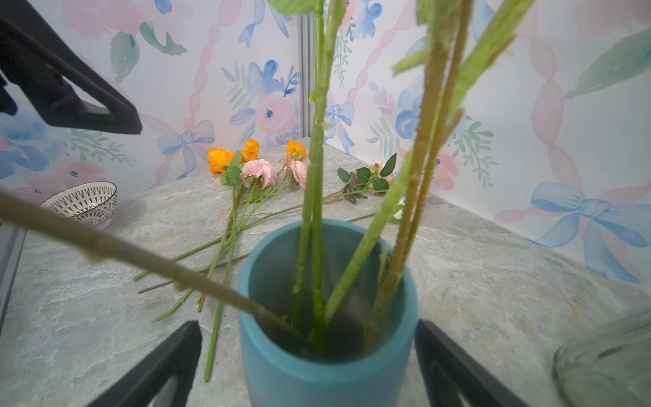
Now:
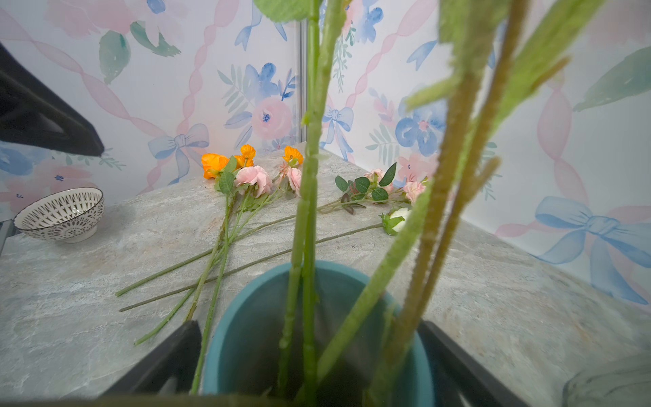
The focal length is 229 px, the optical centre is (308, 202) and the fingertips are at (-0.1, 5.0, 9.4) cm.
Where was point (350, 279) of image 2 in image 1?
[351, 232]
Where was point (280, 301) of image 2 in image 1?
[292, 254]
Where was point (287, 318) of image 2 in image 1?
[298, 267]
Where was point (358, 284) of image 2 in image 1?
[358, 235]
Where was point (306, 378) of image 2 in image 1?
[315, 320]
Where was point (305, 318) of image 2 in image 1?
[314, 268]
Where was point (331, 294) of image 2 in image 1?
[335, 250]
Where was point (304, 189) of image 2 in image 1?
[312, 154]
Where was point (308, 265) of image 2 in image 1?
[316, 220]
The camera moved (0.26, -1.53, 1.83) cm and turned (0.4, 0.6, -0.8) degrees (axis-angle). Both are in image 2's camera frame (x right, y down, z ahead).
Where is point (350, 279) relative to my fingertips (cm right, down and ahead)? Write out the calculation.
Same point in image 1: (351, 232)
Lens distortion: small
Without the rotation = (351, 232) rotated by (-0.4, -0.6, 0.8) degrees = (348, 234)
Shift in y = 234 - 279 = -45 px
Pixels from centre = 234 - 202 = 32 px
Depth = (focal length * move down - pixels from centre * move ahead) / shift = (229 * (-1.53) - 32 * 1.83) / (-45) = (-350.37 - 58.56) / (-45) = -408.93 / (-45) = 9.1 cm
Right of the camera: about 1.7 cm
Down from the camera: about 2.9 cm
From the fingertips = (right, down, depth) - fingertips = (1.7, 2.9, 9.1) - (-0.1, 5.0, 9.4) = (1.8, -2.1, -0.3) cm
Between the fingers? no
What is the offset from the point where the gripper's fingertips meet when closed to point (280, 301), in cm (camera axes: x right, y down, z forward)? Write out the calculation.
Same point in image 1: (292, 254)
Lens distortion: small
Without the rotation = (292, 254) rotated by (-0.4, -0.6, 0.8) degrees = (289, 255)
Shift in y = 255 - 301 = -46 px
Pixels from centre = 255 - 202 = 53 px
Depth = (focal length * move down - pixels from centre * move ahead) / shift = (229 * (-1.53) - 53 * 1.83) / (-46) = (-350.37 - 96.99) / (-46) = -447.36 / (-46) = 9.7 cm
Right of the camera: about -1.2 cm
Down from the camera: about 3.9 cm
From the fingertips = (right, down, depth) - fingertips = (-1.2, 3.9, 9.7) - (-0.1, 5.0, 9.4) = (-1.1, -1.1, 0.3) cm
Between the fingers? maybe
